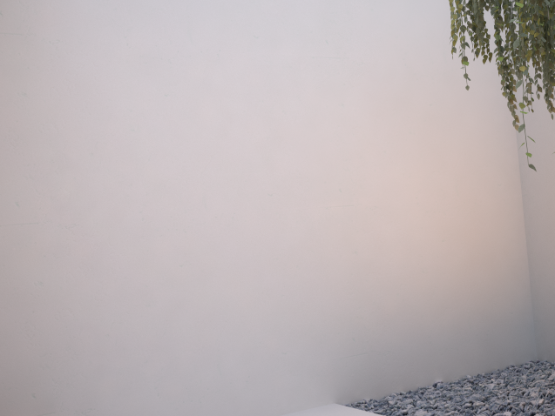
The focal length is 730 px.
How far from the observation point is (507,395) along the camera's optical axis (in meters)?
3.80

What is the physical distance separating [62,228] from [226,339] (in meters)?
0.94

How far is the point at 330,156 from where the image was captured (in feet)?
14.5

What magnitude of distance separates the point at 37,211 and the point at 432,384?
7.56 feet

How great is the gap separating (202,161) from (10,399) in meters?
1.38

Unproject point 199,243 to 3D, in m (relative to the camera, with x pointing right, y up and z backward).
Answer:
(-0.37, -0.19, -4.15)

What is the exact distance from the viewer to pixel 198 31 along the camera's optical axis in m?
4.27

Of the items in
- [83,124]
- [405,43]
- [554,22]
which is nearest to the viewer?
[554,22]

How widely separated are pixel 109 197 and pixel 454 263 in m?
1.98

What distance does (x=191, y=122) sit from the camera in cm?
421

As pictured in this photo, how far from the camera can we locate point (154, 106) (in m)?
4.16

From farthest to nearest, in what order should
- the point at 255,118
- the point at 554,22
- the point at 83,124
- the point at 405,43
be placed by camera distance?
the point at 405,43
the point at 255,118
the point at 83,124
the point at 554,22

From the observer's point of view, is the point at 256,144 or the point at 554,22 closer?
the point at 554,22

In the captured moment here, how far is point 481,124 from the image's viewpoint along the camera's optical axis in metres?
4.80

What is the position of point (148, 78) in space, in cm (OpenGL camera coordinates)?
(-61, 65, -417)

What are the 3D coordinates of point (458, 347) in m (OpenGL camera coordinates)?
(1.12, -0.89, -4.56)

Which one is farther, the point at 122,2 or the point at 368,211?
the point at 368,211

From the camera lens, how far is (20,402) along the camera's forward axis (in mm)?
3829

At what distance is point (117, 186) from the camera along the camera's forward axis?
13.3ft

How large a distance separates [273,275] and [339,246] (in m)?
0.41

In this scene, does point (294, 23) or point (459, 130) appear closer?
point (294, 23)

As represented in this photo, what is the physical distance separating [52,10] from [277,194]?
4.42 ft

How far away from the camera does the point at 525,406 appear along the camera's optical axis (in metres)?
3.41
